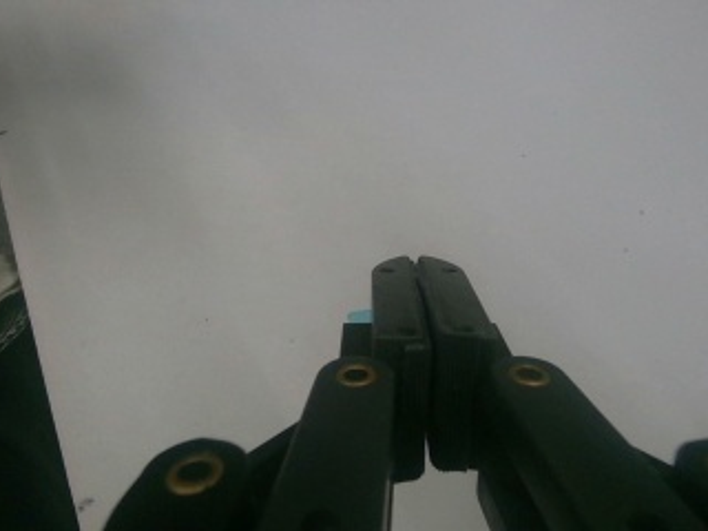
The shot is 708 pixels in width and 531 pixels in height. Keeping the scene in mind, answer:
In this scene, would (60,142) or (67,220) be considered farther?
(60,142)

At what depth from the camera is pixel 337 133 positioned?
0.822 feet

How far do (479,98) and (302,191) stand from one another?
114mm

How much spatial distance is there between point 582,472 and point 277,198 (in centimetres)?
19.6

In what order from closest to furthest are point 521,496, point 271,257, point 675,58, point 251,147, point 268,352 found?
point 521,496
point 268,352
point 271,257
point 251,147
point 675,58

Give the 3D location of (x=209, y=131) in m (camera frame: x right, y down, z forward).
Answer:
(-0.076, -0.070, 0.252)

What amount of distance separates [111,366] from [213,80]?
166mm

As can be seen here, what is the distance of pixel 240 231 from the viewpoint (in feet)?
0.725

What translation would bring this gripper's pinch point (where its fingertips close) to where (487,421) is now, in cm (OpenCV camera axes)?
(0.9, 1.7, -4.1)

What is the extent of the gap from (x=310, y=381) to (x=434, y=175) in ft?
0.382

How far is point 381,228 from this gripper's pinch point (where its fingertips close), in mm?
111

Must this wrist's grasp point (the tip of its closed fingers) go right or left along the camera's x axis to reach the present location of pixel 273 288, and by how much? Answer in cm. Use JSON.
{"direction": "left", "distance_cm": 4.5}

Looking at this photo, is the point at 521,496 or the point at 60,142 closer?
the point at 521,496

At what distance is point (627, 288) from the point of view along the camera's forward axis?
0.669 feet

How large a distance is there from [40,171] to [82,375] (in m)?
0.114

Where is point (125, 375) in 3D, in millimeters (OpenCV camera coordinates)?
(-89, 43, 188)

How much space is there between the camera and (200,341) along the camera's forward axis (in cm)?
19.5

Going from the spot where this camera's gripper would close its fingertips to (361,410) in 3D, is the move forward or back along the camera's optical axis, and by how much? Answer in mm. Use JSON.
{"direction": "back", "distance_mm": 48}

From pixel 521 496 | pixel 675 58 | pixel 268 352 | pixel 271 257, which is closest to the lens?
pixel 521 496

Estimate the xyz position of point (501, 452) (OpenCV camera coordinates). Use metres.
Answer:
(0.021, 0.026, 0.067)

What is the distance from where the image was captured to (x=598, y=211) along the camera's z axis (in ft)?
0.737

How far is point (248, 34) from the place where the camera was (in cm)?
29.2

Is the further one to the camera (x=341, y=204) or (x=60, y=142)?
(x=60, y=142)

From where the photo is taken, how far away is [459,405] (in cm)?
7.7

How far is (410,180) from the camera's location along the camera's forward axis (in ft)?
0.771

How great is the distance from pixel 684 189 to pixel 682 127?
0.044 m

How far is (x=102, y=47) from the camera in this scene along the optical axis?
0.942 ft
